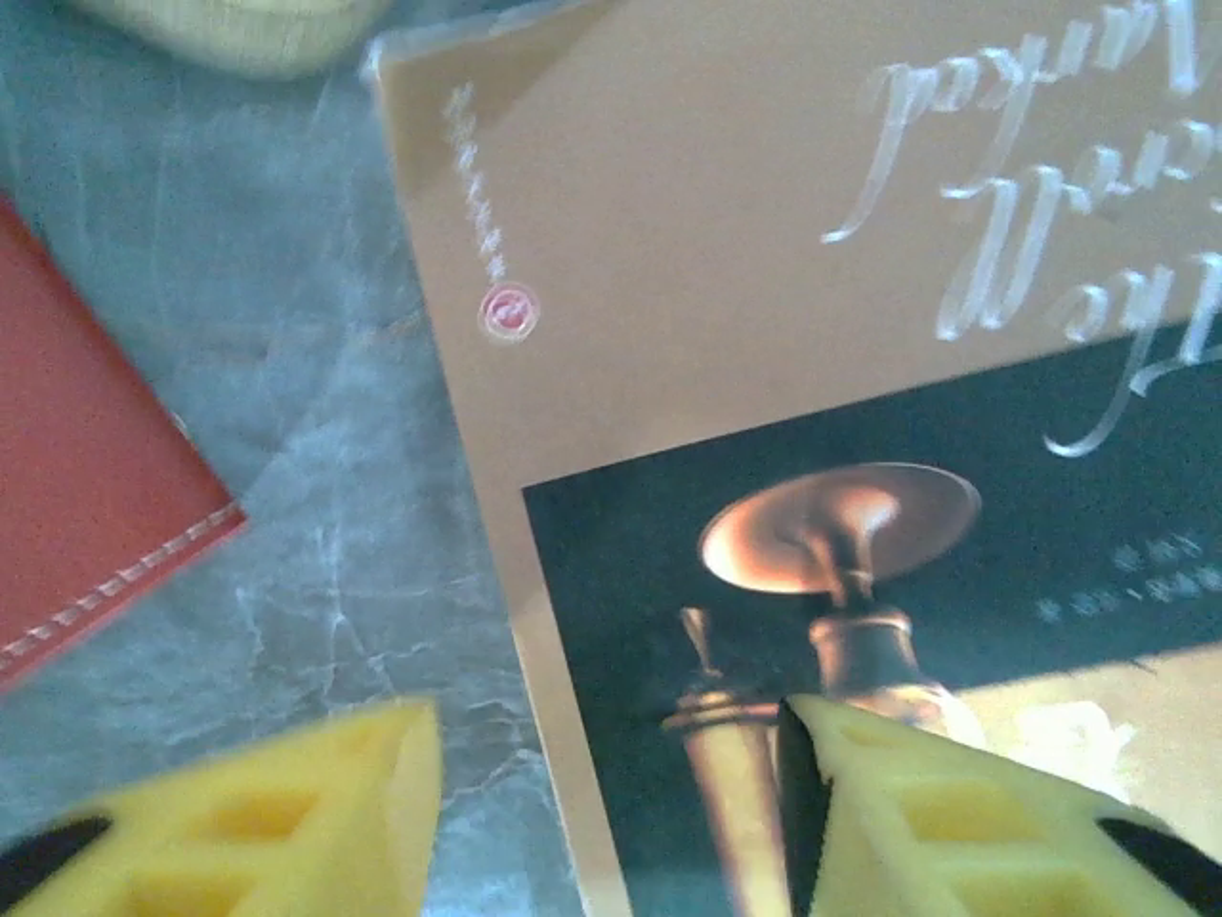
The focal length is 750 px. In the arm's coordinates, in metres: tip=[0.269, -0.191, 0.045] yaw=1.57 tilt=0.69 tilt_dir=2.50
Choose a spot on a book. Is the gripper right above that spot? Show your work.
Book: at (111, 501)
Spot straight below the gripper: (516, 684)
Gap right in the picture ≈ -0.058 m
Gap up in the picture ≈ 0.030 m
Picture right, in the arm's axes = (cos(yaw), sin(yaw)) = (cos(1.57), sin(1.57)) = (0.001, 1.000)
Picture up, in the arm's axes = (-sin(yaw), cos(yaw)) = (-1.000, 0.001)
Move = gap right × picture right + gap up × picture up = -0.058 × (0.001, 1.000) + 0.030 × (-1.000, 0.001) = (-0.030, -0.058) m
Target = tip + move = (0.269, -0.191) + (-0.030, -0.058) = (0.239, -0.249) m
Length of the move = √((-0.030)² + (-0.058)²) = 0.065 m
Lined up (within 0.02 m)? 0.065 ≥ 0.02, so no
